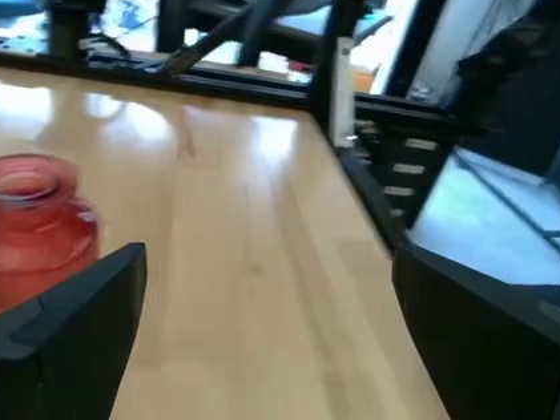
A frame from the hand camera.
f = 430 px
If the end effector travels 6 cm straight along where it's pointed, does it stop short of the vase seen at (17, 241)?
No
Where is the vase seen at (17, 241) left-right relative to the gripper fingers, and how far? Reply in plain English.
8.6 cm to the left.
